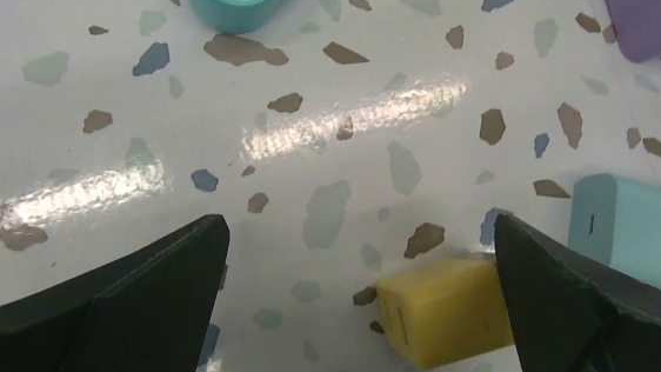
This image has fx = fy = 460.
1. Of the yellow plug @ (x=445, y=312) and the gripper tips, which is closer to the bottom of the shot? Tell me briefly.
The yellow plug @ (x=445, y=312) is closer to the bottom edge than the gripper tips.
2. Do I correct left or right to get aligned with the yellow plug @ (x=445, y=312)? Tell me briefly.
Looks like right.
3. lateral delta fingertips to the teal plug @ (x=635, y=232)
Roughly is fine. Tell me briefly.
0.10 m to the right, approximately.
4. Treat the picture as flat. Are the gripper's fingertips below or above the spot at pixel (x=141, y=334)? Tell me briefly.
In the picture, the gripper's fingertips are above the spot at pixel (x=141, y=334).
